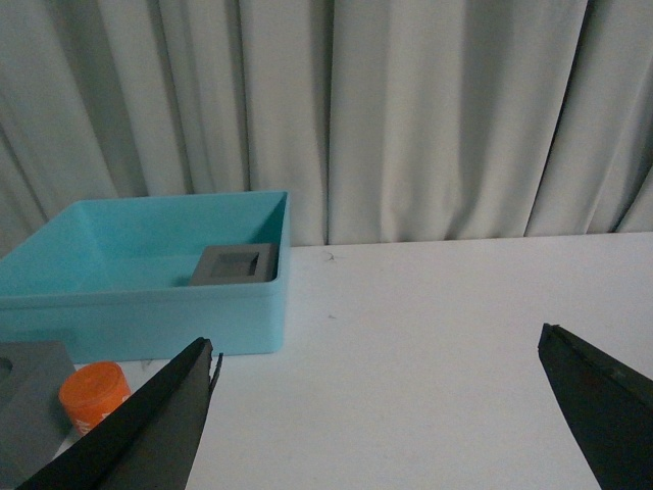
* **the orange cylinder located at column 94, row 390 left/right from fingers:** Left: 7.5 inches.
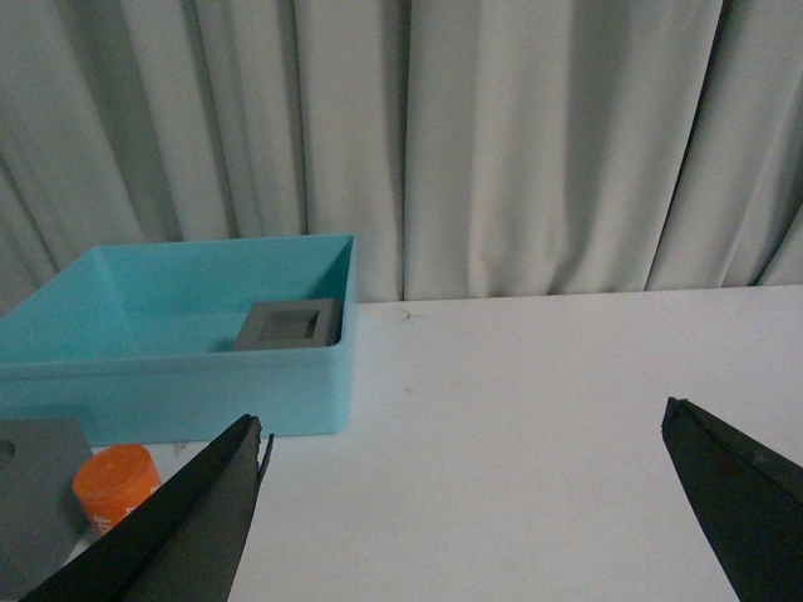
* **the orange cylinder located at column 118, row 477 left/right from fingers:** Left: 7.5 inches.
